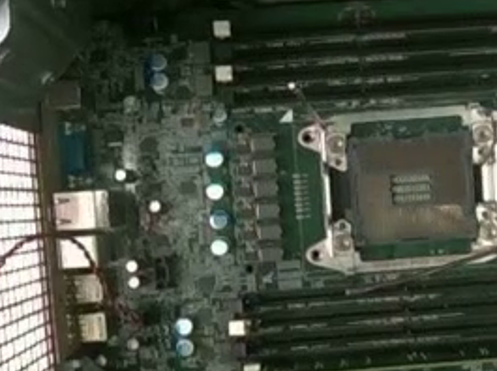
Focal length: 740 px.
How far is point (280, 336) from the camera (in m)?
0.347
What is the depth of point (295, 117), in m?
0.350
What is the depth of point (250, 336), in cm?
34.0
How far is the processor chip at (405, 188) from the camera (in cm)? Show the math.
Real size ≈ 5.9 cm
Opposite edges: (352, 192), (475, 185)
Apparent size = √((475 − 352)² + (192 − 185)²) = 123 px
Distance = focal length × real size ÷ apparent size = 740 × 5.9 ÷ 123 = 35.5 cm
